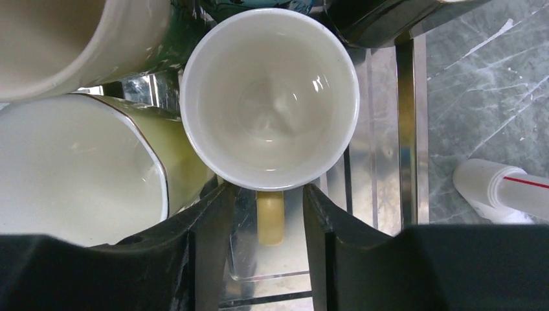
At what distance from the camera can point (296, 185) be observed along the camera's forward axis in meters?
0.13

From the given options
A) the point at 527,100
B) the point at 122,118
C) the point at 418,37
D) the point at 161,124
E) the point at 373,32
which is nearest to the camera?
the point at 122,118

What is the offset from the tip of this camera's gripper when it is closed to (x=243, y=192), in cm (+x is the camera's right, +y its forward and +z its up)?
(-2.5, 8.6, -1.3)

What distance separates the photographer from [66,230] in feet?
0.47

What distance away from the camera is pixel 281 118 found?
194 mm

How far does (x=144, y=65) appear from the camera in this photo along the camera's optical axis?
0.13 meters

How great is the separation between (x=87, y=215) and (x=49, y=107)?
7.7 cm

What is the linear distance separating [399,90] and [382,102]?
1.7 cm

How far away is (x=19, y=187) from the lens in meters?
0.12

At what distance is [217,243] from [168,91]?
15.2cm

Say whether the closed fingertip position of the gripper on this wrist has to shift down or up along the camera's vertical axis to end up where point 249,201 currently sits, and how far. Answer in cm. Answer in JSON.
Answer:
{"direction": "down", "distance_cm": 2.1}

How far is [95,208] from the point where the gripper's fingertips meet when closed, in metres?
0.11

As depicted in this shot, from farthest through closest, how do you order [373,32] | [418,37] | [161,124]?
[418,37] > [373,32] > [161,124]

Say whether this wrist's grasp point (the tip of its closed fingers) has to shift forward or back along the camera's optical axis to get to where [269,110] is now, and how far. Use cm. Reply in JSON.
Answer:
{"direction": "forward", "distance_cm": 4.4}

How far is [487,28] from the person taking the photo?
232 millimetres

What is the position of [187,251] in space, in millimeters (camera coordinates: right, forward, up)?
(-25, 76, -27)

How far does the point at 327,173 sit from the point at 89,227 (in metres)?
0.17

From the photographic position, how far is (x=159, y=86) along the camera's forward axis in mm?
219

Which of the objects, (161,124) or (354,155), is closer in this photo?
(161,124)

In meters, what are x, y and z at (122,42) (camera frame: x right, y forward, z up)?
(-0.053, 0.094, 0.038)

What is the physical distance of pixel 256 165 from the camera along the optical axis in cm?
15.0

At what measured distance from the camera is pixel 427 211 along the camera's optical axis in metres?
0.24

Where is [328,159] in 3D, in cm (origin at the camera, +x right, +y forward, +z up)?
(2.3, 13.0, -0.3)

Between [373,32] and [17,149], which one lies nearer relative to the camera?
[17,149]

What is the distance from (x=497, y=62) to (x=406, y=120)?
0.10 meters

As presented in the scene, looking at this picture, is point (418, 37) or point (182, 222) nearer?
point (182, 222)

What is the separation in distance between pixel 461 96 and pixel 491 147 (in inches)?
2.13
